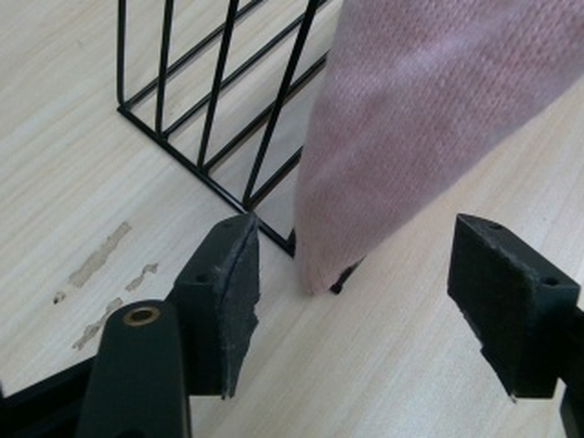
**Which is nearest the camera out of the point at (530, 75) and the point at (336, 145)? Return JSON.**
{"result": "point at (530, 75)"}

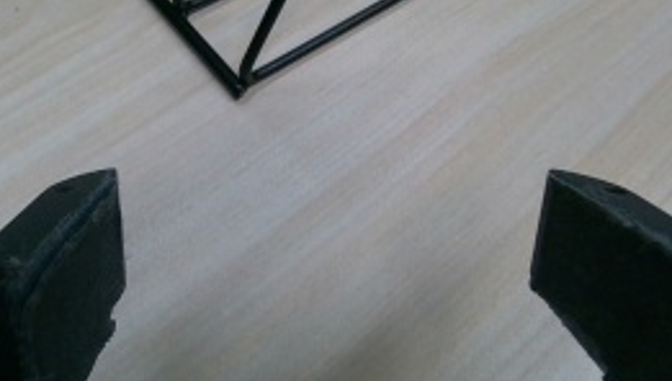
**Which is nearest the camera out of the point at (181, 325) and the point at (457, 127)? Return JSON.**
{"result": "point at (181, 325)"}

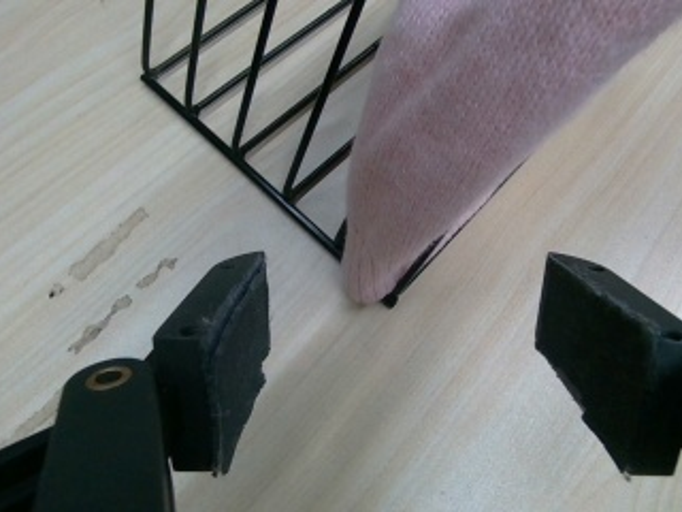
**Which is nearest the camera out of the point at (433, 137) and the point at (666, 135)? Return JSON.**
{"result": "point at (433, 137)"}

